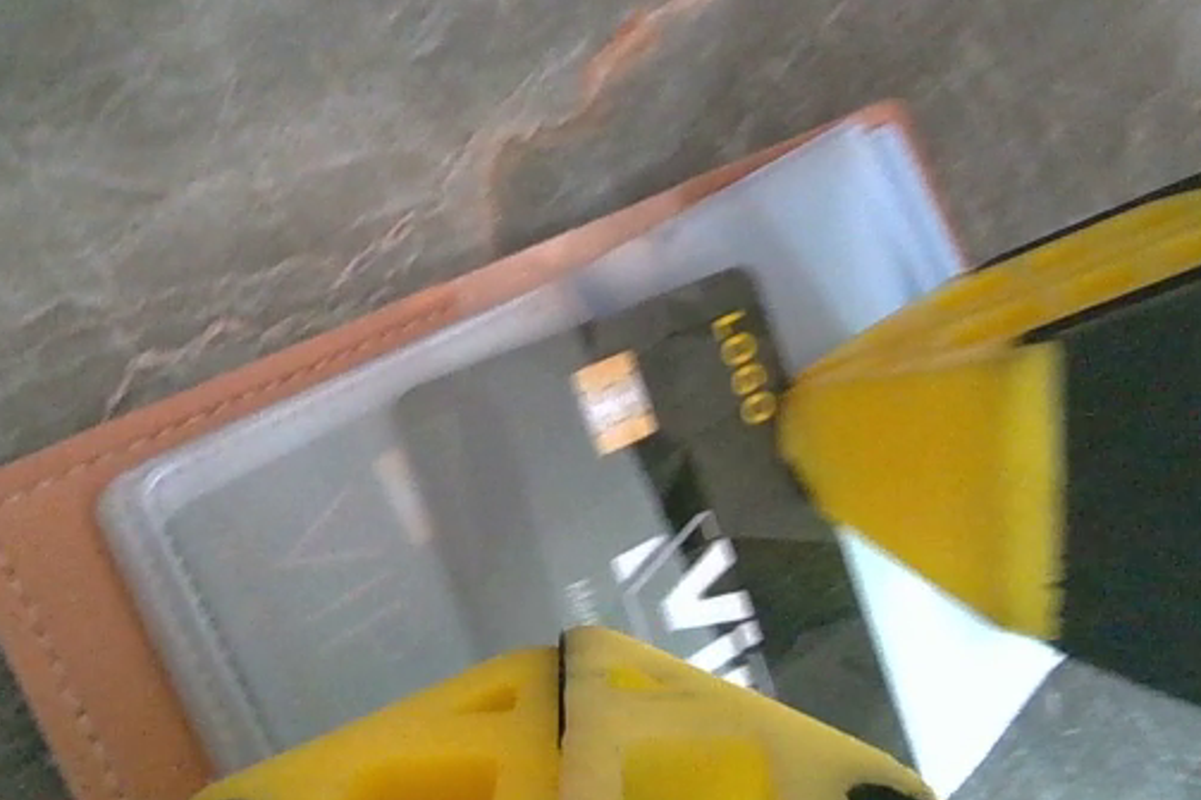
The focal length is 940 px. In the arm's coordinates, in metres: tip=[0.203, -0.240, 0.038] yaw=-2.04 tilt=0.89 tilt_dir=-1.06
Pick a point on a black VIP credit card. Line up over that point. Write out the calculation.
Black VIP credit card: at (602, 478)
Going straight down, the gripper lands at: (460, 665)
Gap right in the image ~ 0.011 m
Gap up in the image ~ 0.022 m
Image right, in the arm's axes = (cos(yaw), sin(yaw)) = (cos(-2.04), sin(-2.04)) = (-0.452, -0.892)
Image up, in the arm's axes = (-sin(yaw), cos(yaw)) = (0.892, -0.452)
Move = gap right * image right + gap up * image up = 0.011 * (-0.452, -0.892) + 0.022 * (0.892, -0.452) = (0.015, -0.020) m
New position = tip + move = (0.203, -0.240) + (0.015, -0.020) = (0.218, -0.260) m
Length of the move = sqrt(0.015**2 + (-0.020)**2) = 0.025 m
Lined up already (within 0.02 m)? 0.025 >= 0.02, so no
